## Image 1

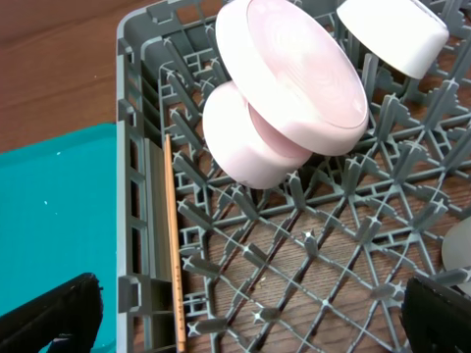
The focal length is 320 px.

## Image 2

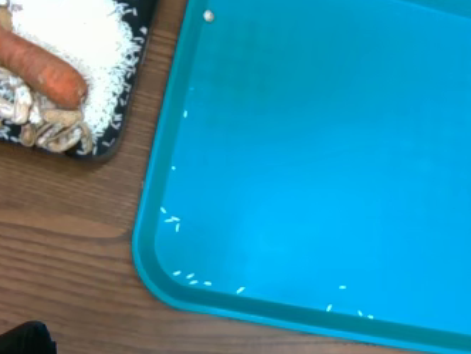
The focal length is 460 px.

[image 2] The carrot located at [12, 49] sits 33.5 cm from the camera.
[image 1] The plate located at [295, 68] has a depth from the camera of 26.9 cm.
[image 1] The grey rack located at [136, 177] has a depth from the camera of 33.8 cm.
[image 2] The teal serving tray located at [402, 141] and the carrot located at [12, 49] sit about 30.1 cm from each other.
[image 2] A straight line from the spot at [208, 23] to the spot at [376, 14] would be 14.6 cm long.
